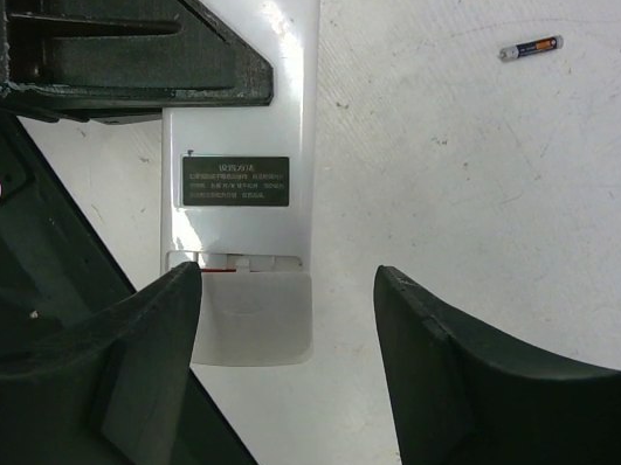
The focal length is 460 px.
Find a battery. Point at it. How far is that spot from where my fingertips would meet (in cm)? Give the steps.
Where the fingertips would meet: pixel (285, 273), depth ~ 14.9 cm
Battery: pixel (552, 42), depth ~ 32.9 cm
Ahead = object depth - fingertip depth = 32.9 - 14.9 = 18.0 cm
Right of the fingertips ~ 18.9 cm
Down from the fingertips ~ -14.4 cm
Total distance = sqrt(ahead**2 + right**2 + down**2) = sqrt(18.0**2 + 18.9**2 + (-14.4)**2) = 29.8 cm
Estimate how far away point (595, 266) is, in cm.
36.1
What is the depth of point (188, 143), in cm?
15.9
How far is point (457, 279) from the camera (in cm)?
36.5
